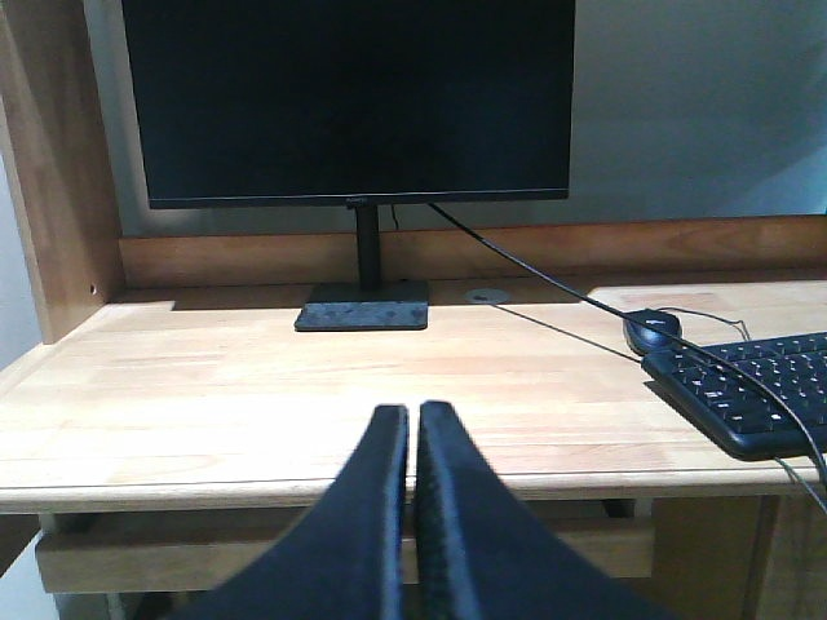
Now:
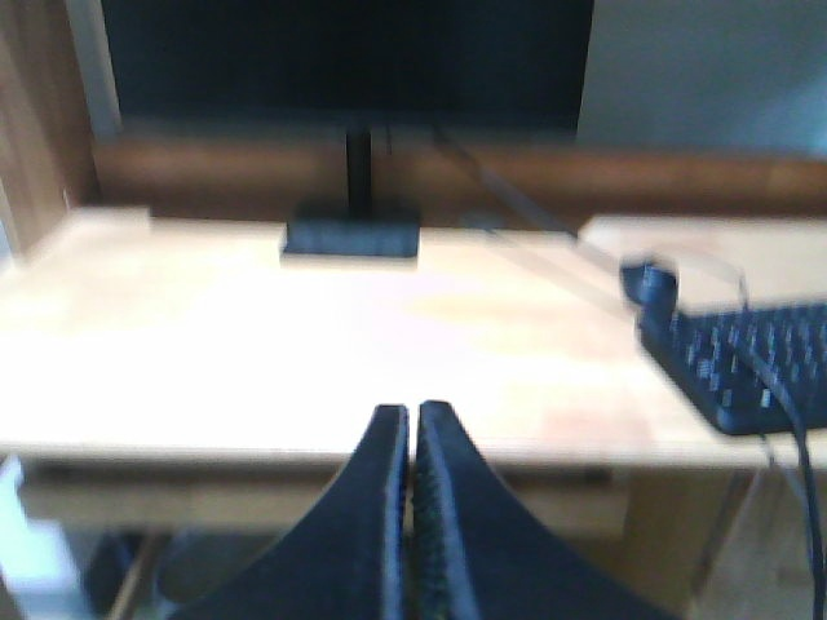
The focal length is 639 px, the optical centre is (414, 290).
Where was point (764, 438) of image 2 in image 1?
[781, 462]
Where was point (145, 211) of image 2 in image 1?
[168, 296]
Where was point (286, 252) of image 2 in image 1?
[302, 329]
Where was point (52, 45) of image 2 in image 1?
[88, 149]
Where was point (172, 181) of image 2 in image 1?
[193, 269]
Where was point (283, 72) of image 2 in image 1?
[296, 158]
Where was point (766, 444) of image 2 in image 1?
[785, 466]
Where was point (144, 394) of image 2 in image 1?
[165, 446]
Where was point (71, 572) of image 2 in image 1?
out of view
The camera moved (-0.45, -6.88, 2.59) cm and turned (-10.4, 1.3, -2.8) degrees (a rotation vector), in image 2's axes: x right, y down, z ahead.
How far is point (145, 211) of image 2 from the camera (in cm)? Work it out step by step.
Same point in image 1: (168, 296)
Lens distortion: small
Without the rotation = (168, 296) rotated by (10.4, -1.3, 2.8) degrees = (150, 166)
Disparity in y = 166 - 211 = -45 px
Pixels from centre = 166 - 290 = -124 px
Depth = (focal length * move down - pixels from centre * move ahead) / disparity = (639 * (-6.88) - (-124) * 2.59) / (-45) = (-4396.32 - (-321.16)) / (-45) = -4075.16 / (-45) = 90.6 cm
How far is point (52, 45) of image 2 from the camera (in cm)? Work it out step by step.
Same point in image 1: (88, 149)
Lens distortion: small
Without the rotation = (88, 149) rotated by (10.4, -1.3, 2.8) degrees = (59, 0)
Disparity in y = 0 - 45 = -45 px
Pixels from centre = 0 - 290 = -290 px
Depth = (focal length * move down - pixels from centre * move ahead) / disparity = (639 * (-6.88) - (-290) * 2.59) / (-45) = (-4396.32 - (-751.1)) / (-45) = -3645.22 / (-45) = 81.0 cm
